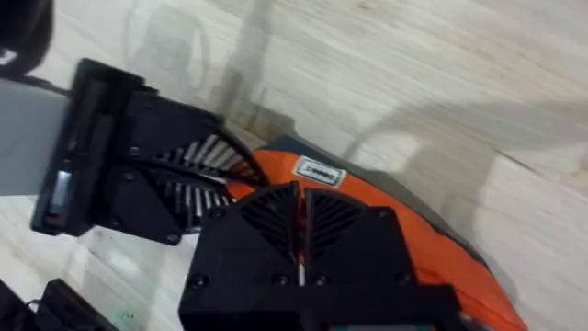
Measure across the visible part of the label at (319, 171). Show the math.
Actual size ≈ 3.7 cm
Edges: (296, 163), (342, 180)
Apparent size = √((342 - 296)² + (180 - 163)²) = 49 px
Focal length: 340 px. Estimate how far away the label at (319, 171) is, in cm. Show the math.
Depth = focal length · actual size / apparent size = 340 · 3.7 / 49 = 25.7 cm
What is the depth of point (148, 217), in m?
0.204
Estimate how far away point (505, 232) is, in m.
0.262
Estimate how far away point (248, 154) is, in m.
0.223
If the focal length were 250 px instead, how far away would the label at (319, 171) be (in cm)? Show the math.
Depth = focal length · actual size / apparent size = 250 · 3.7 / 49 = 18.9 cm
